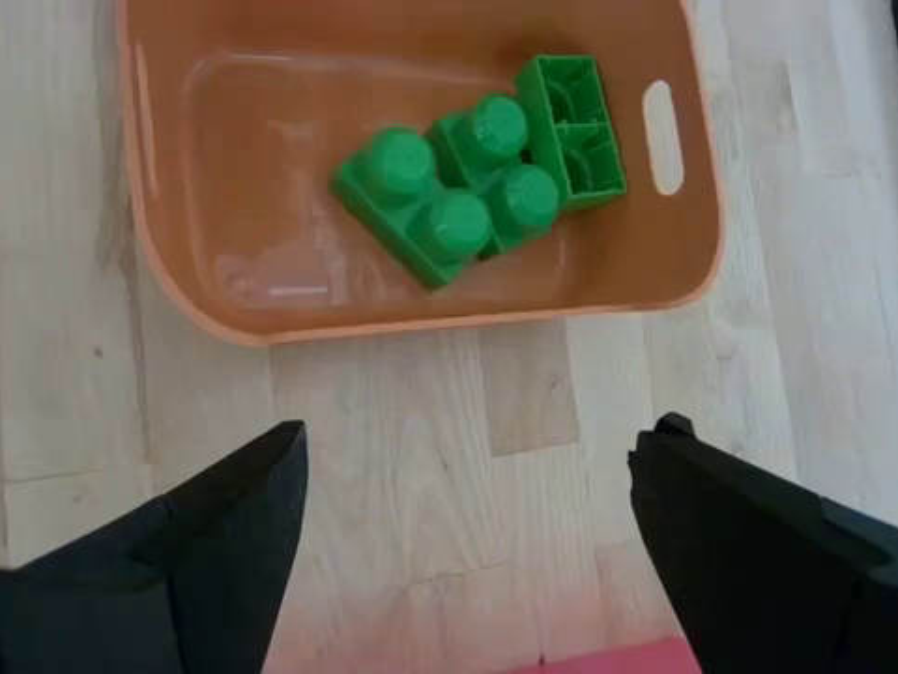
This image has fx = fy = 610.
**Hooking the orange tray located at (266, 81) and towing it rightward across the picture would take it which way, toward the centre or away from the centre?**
toward the centre

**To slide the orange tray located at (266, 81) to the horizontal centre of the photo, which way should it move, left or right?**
right

